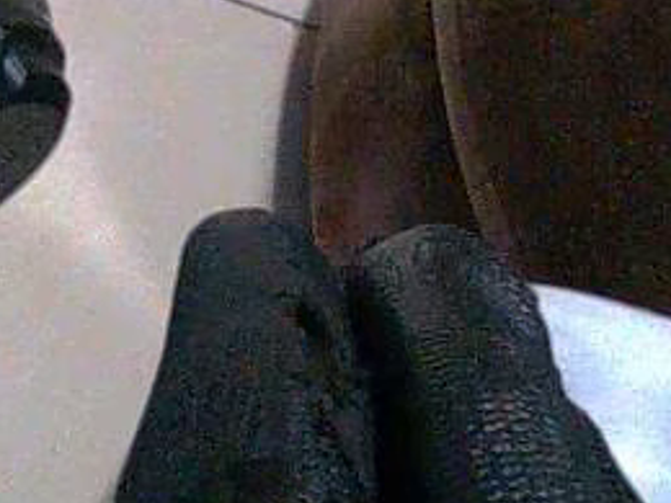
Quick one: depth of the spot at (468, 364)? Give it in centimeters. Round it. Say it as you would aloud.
Seven centimetres.
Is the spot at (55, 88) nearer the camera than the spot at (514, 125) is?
Yep.
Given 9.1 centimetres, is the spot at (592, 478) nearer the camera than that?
Yep.
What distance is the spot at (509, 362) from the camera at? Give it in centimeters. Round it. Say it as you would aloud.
Seven centimetres.
